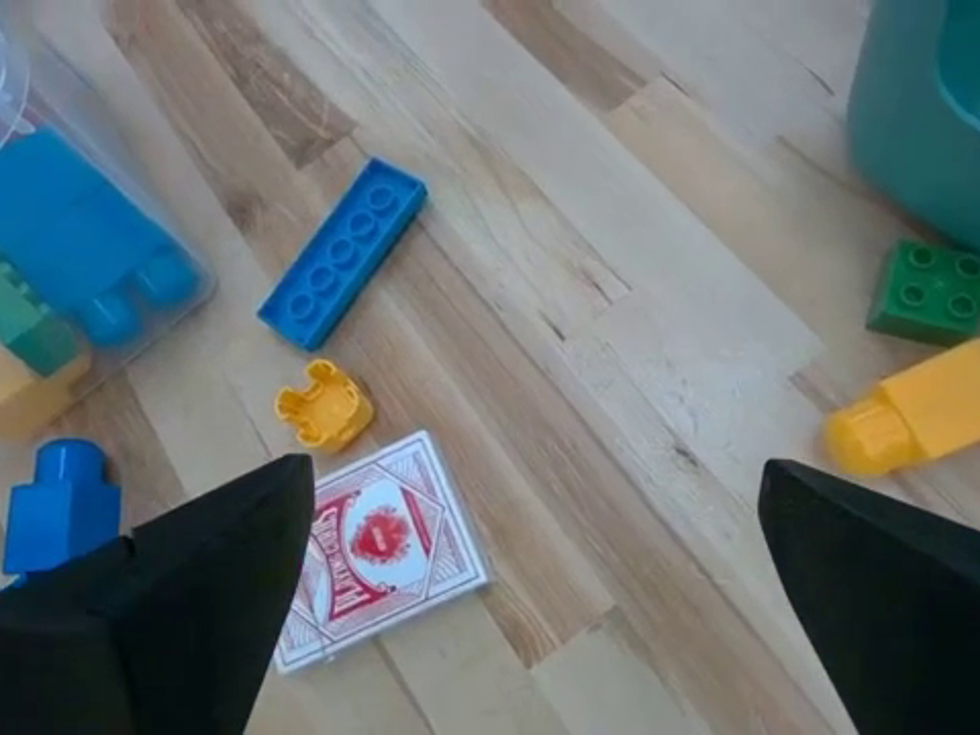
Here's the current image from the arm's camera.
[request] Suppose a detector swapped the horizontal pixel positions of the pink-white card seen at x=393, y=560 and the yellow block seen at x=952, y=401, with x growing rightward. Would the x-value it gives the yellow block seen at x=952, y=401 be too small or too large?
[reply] Too small
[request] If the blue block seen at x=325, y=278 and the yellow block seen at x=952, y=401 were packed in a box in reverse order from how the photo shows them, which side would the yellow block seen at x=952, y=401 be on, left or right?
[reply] Left
